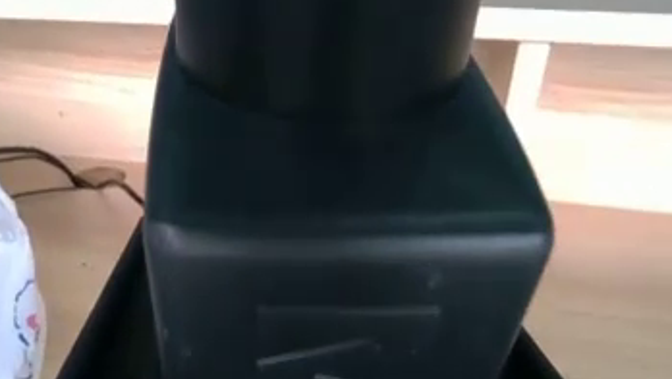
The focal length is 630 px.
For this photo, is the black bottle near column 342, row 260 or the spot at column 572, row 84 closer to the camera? The black bottle near column 342, row 260.
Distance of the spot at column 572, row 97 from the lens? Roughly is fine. 20 in.
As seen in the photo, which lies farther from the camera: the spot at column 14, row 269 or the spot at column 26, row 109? The spot at column 26, row 109.
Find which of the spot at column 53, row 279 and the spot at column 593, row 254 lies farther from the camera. The spot at column 593, row 254.
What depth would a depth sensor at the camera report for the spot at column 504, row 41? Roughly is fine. 17 in.
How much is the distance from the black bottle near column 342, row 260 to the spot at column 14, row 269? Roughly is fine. 13 in.
